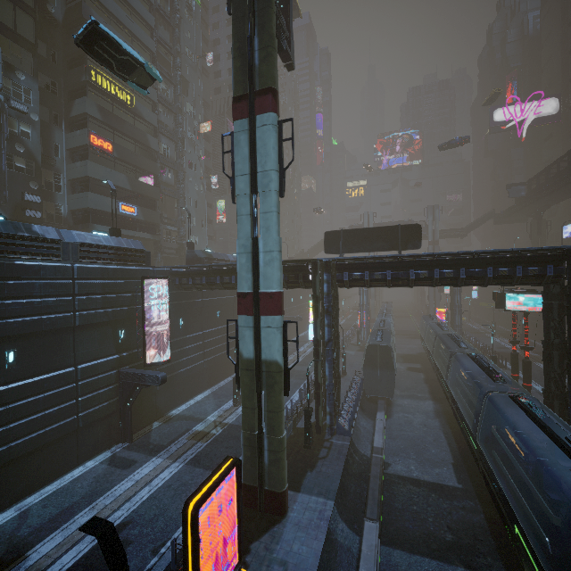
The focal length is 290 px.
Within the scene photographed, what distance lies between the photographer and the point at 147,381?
18.3 metres

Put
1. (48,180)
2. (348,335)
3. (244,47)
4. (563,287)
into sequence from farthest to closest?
(348,335) > (48,180) > (563,287) > (244,47)

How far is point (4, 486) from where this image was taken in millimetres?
13680

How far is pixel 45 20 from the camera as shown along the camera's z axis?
87.6 ft

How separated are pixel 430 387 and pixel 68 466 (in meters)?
31.5

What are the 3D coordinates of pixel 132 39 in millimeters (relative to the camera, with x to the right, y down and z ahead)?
(-17451, -28034, 32562)

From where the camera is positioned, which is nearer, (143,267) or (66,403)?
(66,403)

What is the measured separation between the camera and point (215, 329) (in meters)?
29.8

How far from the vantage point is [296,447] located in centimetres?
1831

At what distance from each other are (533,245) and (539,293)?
42.5 metres

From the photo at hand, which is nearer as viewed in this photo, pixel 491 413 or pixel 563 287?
pixel 491 413

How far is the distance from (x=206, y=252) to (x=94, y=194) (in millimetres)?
11841

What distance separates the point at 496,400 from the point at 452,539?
6.63 metres

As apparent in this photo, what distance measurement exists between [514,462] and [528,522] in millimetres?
2088

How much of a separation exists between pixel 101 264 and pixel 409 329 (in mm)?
63498

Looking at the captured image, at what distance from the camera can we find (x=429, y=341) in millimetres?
37906

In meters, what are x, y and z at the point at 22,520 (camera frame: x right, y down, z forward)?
(-12.01, 10.75, 13.05)

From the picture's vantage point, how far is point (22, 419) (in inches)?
563

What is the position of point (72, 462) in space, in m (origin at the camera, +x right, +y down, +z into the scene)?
(-12.38, 10.30, 16.61)

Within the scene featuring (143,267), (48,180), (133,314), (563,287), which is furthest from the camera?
(48,180)

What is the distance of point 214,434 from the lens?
20172 mm

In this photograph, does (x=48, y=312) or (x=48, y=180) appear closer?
(x=48, y=312)

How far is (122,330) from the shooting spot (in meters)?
19.7
